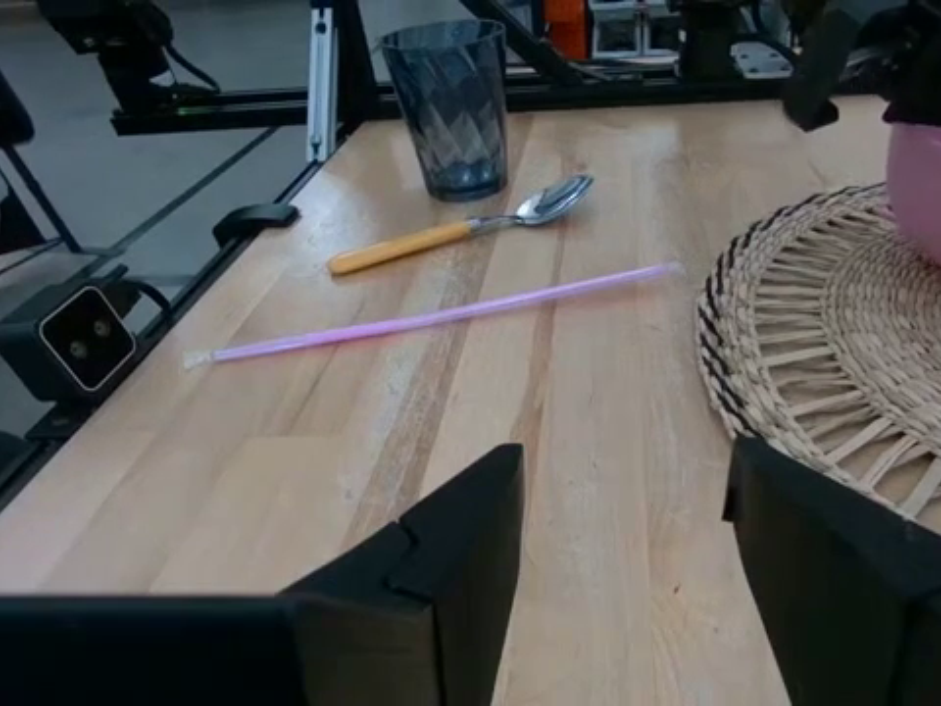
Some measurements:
Consider two statements: the orange handle at column 436, row 236 is to the right of the thin pink straw at column 581, row 287, and the orange handle at column 436, row 236 is to the left of the thin pink straw at column 581, row 287. Which statement fails, the first claim or the second claim? the first claim
With a barrier placed midway between the thin pink straw at column 581, row 287 and the orange handle at column 436, row 236, which side of it in the image, right or left, would the arm reach to grab the orange handle at column 436, row 236? left
